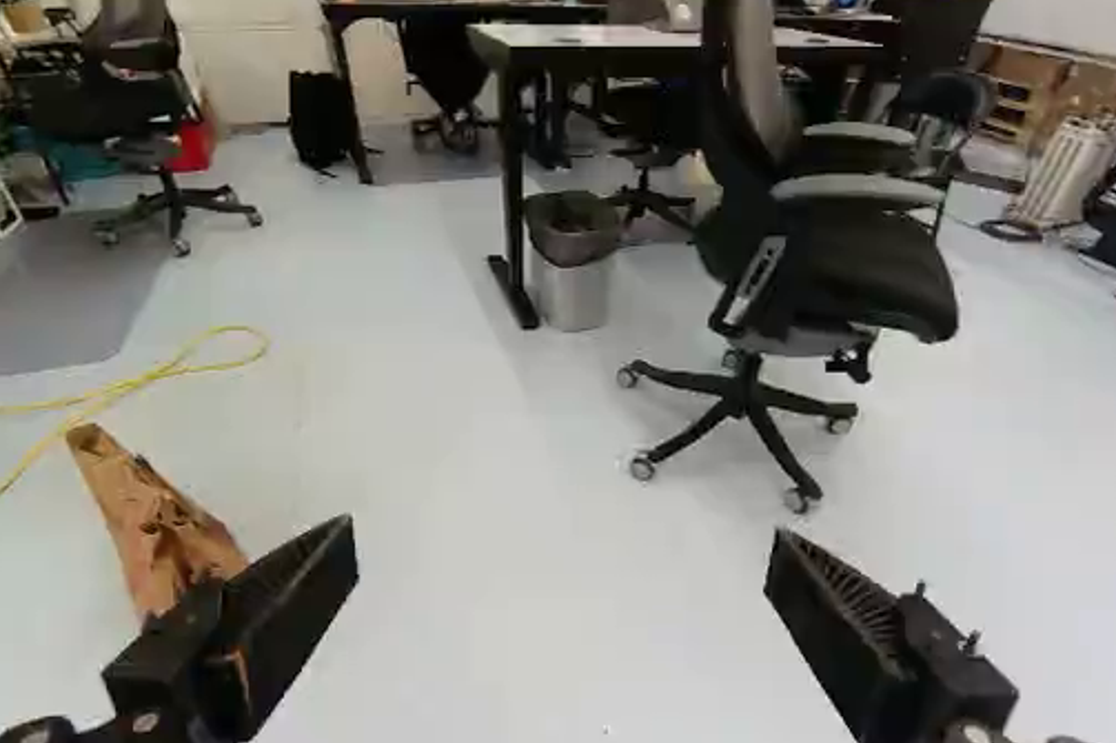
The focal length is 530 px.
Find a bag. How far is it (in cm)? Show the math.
Location: (322, 107)
Endpoints: (291, 123), (353, 123)
Size in pixels = 353 - 291 = 62 px
Physical size ~ 34.9 cm
Depth = focal length * physical size / size in pixels = 530 * 34.9 / 62 = 298.3 cm
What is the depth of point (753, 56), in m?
0.897
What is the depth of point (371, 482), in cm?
132.7
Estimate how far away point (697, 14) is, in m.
1.600
